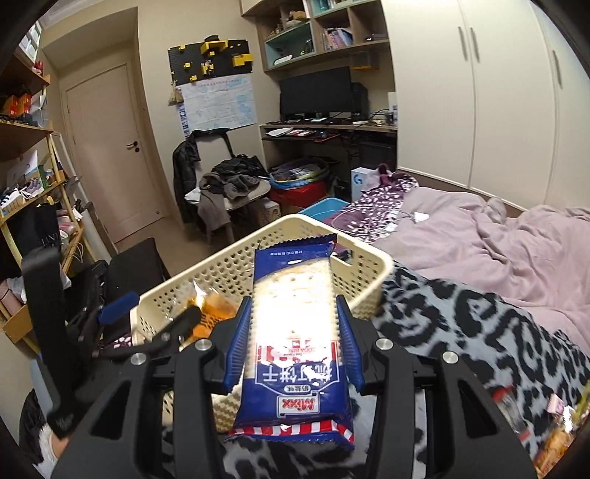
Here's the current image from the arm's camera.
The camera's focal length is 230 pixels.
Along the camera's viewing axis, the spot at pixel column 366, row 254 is 0.26 meters out.
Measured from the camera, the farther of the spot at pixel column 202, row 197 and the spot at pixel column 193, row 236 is the spot at pixel column 193, row 236.
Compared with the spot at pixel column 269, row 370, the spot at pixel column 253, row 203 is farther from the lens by 1.66 meters.
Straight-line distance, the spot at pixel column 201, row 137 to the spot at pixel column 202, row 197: 0.54 meters.
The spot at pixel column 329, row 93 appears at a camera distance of 1.45 meters.
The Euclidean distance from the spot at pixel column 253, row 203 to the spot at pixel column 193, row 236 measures 0.70 meters.
